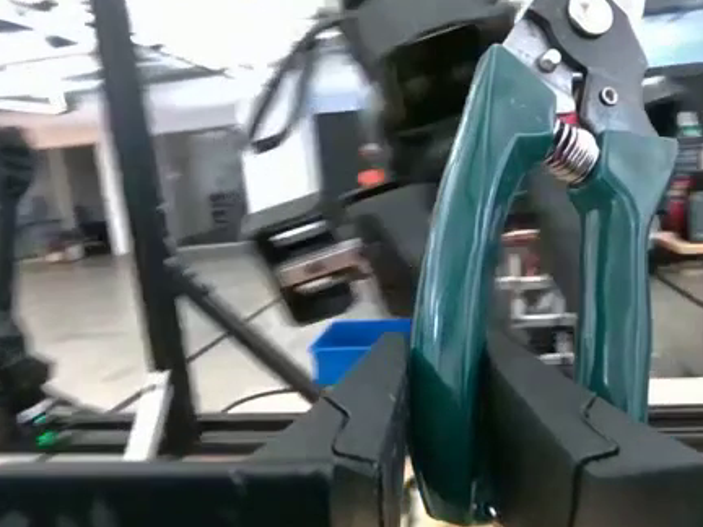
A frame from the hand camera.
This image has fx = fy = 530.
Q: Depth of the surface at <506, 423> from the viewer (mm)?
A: 80 millimetres.
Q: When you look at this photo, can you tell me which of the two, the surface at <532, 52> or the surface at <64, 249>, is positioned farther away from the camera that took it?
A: The surface at <64, 249>.
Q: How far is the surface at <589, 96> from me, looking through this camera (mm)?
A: 115 millimetres.
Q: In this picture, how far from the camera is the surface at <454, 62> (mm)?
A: 199 millimetres.
